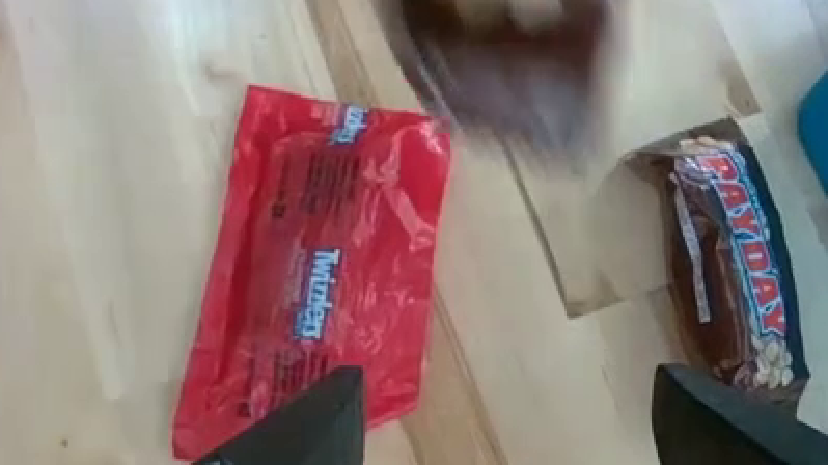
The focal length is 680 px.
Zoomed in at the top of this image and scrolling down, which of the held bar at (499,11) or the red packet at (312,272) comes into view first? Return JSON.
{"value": "the held bar"}

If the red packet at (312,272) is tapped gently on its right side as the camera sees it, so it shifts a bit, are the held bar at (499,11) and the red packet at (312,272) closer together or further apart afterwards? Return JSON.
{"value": "further apart"}

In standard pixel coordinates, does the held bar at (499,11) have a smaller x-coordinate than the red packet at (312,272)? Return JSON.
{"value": "no"}

